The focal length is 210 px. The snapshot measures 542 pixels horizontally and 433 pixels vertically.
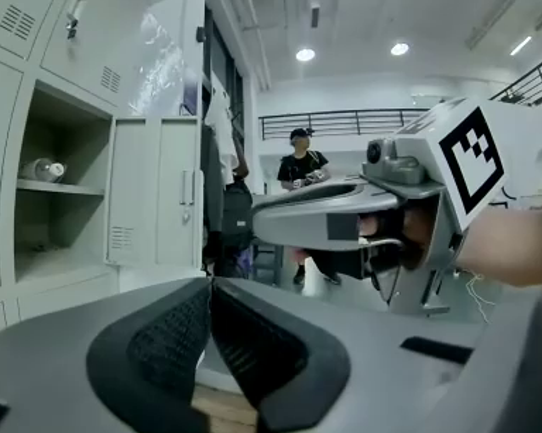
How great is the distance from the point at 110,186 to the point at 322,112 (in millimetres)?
6739

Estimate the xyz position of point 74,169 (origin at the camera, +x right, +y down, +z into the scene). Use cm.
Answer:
(-64.6, -13.3, 50.5)

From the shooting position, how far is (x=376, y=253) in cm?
19.1

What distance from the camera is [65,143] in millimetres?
500

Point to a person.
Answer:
[298, 155]

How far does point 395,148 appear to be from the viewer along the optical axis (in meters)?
0.16

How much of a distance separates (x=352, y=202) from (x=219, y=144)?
132.8 cm

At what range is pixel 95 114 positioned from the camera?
39.9 cm

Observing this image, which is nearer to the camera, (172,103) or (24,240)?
(24,240)

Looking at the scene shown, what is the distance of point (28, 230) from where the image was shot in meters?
0.45

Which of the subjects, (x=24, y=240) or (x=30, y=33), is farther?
(x=24, y=240)

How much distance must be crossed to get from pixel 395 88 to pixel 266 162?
4.58m

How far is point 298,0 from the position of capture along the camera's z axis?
3225 millimetres

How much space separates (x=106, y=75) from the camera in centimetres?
38.1

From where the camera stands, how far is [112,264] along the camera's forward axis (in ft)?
1.63

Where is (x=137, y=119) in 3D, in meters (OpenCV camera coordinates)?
(-0.357, -0.263, 0.465)

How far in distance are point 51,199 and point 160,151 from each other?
0.52 metres

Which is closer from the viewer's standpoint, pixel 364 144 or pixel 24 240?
pixel 24 240
